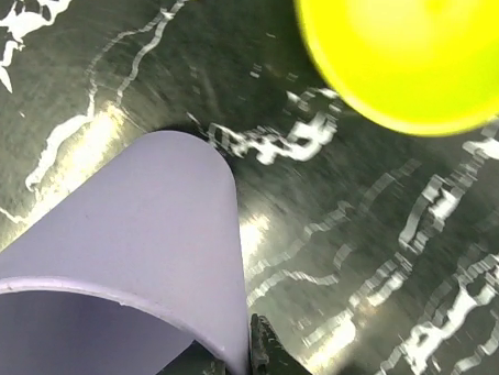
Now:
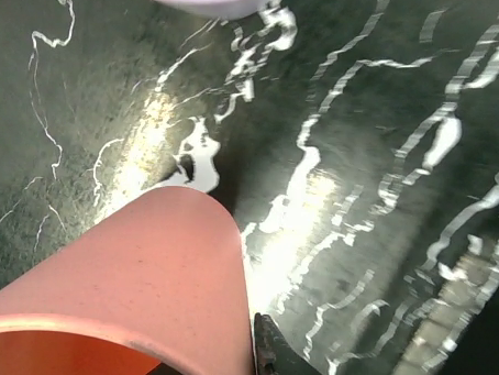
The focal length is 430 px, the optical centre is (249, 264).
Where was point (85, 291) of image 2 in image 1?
moved
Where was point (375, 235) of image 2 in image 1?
out of view
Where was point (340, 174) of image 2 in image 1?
hidden
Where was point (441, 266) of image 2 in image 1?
out of view
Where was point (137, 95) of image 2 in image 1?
hidden
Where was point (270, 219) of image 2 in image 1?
out of view
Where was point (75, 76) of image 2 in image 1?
hidden
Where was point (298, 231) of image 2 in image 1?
out of view
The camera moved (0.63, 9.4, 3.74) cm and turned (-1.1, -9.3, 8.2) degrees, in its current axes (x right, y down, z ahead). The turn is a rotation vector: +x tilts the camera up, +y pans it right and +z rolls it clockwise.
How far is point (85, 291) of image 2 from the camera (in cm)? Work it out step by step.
Match in image 1: it moved, so can't triangulate
Estimated depth ≈ 8.6 cm
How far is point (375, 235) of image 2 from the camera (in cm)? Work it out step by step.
Match in image 1: out of view, so can't triangulate
Estimated depth ≈ 24.3 cm
